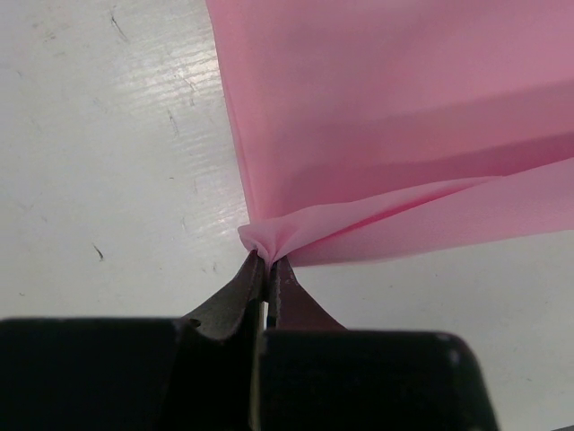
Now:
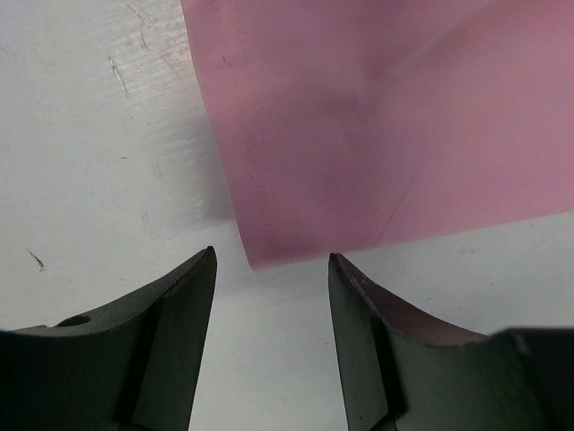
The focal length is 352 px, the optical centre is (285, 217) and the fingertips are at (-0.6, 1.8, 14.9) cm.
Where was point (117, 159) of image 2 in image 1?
[165, 178]
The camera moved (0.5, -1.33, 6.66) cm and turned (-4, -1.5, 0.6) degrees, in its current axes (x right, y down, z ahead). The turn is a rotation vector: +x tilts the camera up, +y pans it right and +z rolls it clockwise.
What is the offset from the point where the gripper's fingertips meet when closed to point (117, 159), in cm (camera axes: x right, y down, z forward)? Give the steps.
Same point in image 1: (165, 178)
Lens distortion: small
Corrected for the turn = (165, 178) rotated by (4, 1.5, -0.6) degrees = (174, 155)
Parallax in x = 174 - 117 = 57 px
Pixels from centre = 174 - 285 = -111 px
Depth = (focal length * move right - pixels from centre * move ahead) / parallax = (352 * 0.5 - (-111) * 6.66) / 57 = (176 - (-739.26)) / 57 = 915.26 / 57 = 16.1 cm
Right of the camera = (x - centre x) * depth / focal length = (117 - 285) * 16.1 / 352 = -7.7 cm
Down from the camera = (y - centre y) * depth / focal length = (159 - 217) * 16.1 / 352 = -2.7 cm
Offset = (right, down, depth) - fingertips = (-7.7, -2.7, 16.1) - (-0.6, 1.8, 14.9) = (-7.1, -4.5, 1.2) cm
Would the fingertips close on that exact spot? no
